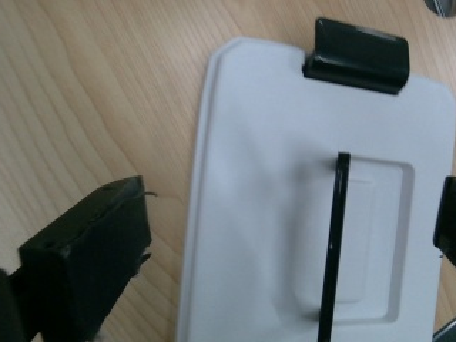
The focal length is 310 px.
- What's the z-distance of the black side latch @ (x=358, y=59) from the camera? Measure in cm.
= 18.5
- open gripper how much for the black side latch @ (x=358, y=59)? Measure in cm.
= 3.5
